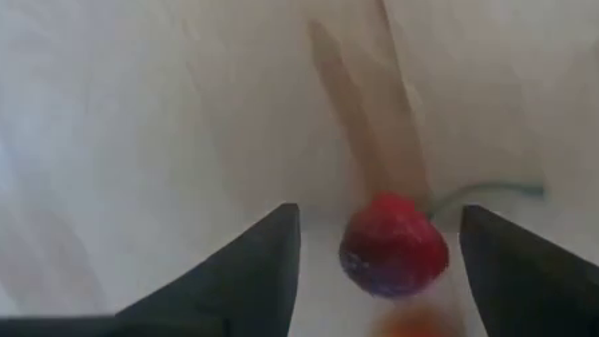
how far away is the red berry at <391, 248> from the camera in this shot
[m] Estimated at 0.097m.
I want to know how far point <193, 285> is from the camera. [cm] Roughly 6.5cm.
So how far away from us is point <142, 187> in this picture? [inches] Looks like 4.6in.
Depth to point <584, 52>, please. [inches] Point <584, 52> sits about 3.6in away.
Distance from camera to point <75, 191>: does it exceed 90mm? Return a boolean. true
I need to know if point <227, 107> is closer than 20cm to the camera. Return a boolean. true
